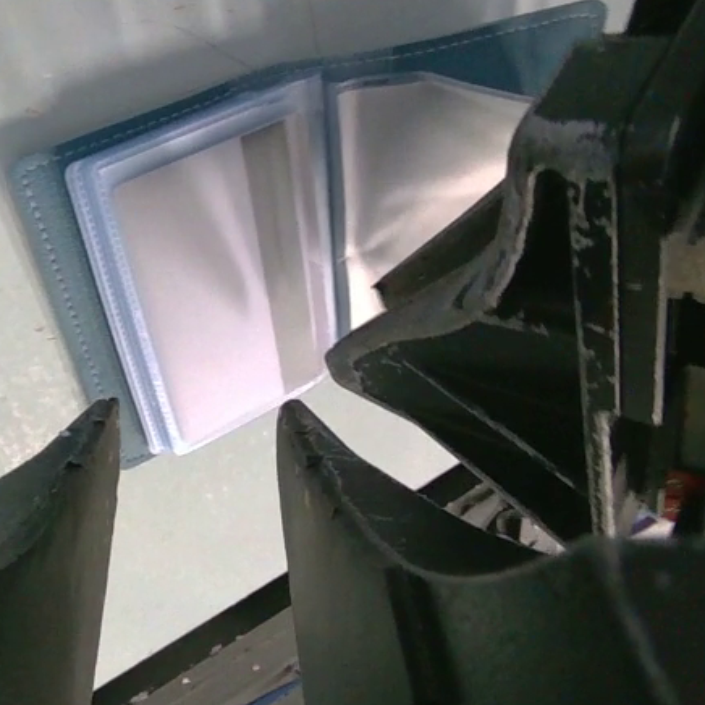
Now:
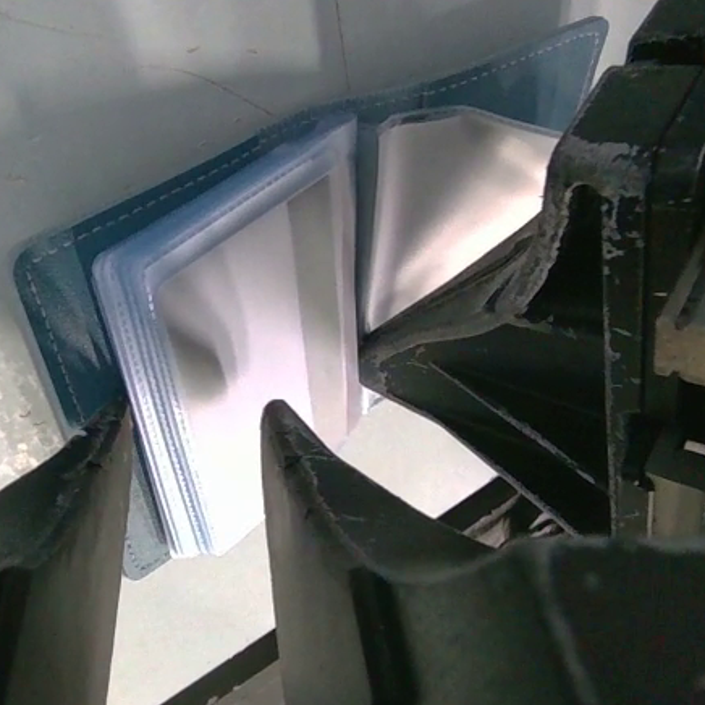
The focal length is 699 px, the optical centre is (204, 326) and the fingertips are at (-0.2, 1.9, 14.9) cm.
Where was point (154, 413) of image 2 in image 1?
[123, 321]
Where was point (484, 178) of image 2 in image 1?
[454, 140]
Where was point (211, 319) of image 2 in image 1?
[170, 238]
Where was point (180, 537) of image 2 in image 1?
[157, 438]
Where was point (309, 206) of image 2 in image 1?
[268, 146]
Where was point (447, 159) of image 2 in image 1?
[413, 122]
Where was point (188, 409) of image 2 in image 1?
[151, 322]
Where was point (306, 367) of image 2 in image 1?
[268, 304]
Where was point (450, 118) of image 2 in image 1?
[412, 84]
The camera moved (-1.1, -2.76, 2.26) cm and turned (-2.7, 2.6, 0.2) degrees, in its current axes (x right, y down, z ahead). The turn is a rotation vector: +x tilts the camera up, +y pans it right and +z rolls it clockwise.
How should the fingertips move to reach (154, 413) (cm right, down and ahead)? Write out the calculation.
Match in image 1: (123, 321)
Lens distortion: small
Corrected for the turn = (123, 321) rotated by (2.7, -2.6, -0.2) degrees = (90, 288)
Disparity in y = 288 - 413 = -125 px
Pixels from centre = 288 - 326 = -38 px
Depth = (focal length * move down - pixels from centre * move ahead) / disparity = (699 * (-2.76) - (-38) * 2.26) / (-125) = (-1929.24 - (-85.88)) / (-125) = -1843.36 / (-125) = 14.7 cm
Right of the camera = (x - centre x) * depth / focal length = (154 - 204) * 14.7 / 699 = -1.1 cm
Down from the camera = (y - centre y) * depth / focal length = (413 - 326) * 14.7 / 699 = 1.8 cm
Offset = (right, down, depth) - fingertips = (-1.1, 1.8, 14.7) - (-0.2, 1.9, 14.9) = (-0.9, -0.1, -0.2) cm
Between the fingers? yes
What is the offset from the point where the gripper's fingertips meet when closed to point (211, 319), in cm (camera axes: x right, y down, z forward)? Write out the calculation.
Match in image 1: (170, 238)
Lens distortion: small
Corrected for the turn = (170, 238) rotated by (2.7, -2.6, -0.2) degrees = (137, 204)
Disparity in y = 204 - 319 = -115 px
Pixels from centre = 204 - 326 = -122 px
Depth = (focal length * move down - pixels from centre * move ahead) / disparity = (699 * (-2.76) - (-122) * 2.26) / (-115) = (-1929.24 - (-275.72)) / (-115) = -1653.52 / (-115) = 14.4 cm
Right of the camera = (x - centre x) * depth / focal length = (211 - 204) * 14.4 / 699 = 0.1 cm
Down from the camera = (y - centre y) * depth / focal length = (319 - 326) * 14.4 / 699 = -0.1 cm
Offset = (right, down, depth) - fingertips = (0.1, -0.1, 14.4) - (-0.2, 1.9, 14.9) = (0.3, -2.0, -0.5) cm
Between the fingers? maybe
